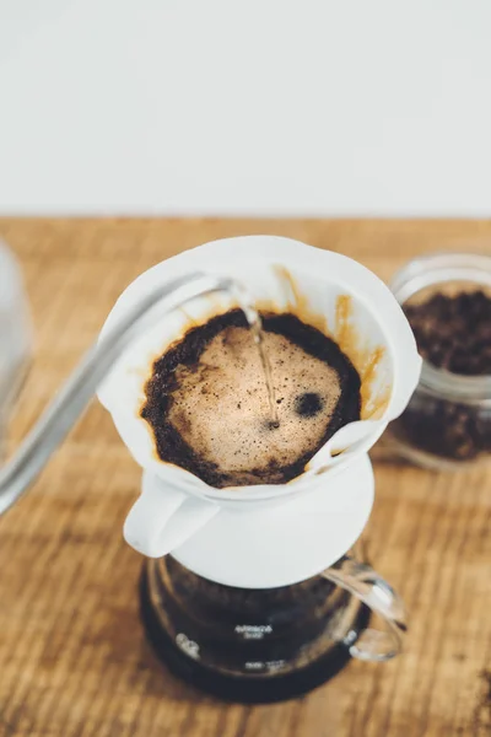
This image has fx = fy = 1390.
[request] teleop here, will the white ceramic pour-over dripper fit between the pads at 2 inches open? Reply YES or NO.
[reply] NO.
